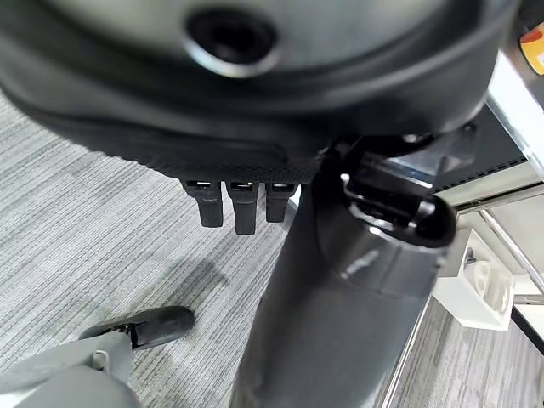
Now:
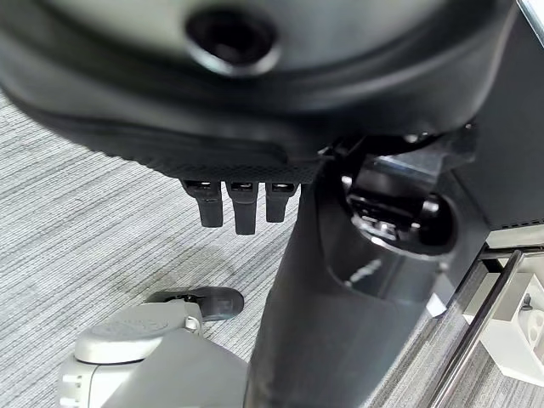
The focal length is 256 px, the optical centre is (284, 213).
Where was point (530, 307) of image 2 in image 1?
[474, 259]
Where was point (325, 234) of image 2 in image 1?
on the gripper
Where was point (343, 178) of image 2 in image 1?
moved
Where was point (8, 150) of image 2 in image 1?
out of view
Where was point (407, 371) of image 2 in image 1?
hidden
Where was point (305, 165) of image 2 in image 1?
on the gripper
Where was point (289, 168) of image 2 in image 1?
on the gripper
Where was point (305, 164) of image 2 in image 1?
on the gripper
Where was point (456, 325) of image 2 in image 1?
hidden
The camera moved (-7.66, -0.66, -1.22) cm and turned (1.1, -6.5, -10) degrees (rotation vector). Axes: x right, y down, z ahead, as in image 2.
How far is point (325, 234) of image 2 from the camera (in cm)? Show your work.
Match in image 1: it moves with the camera, so can't triangulate
Depth by eye: about 6.1 cm
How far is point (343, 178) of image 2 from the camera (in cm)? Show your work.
Match in image 1: it moved, so can't triangulate
Depth by eye: about 6.3 cm
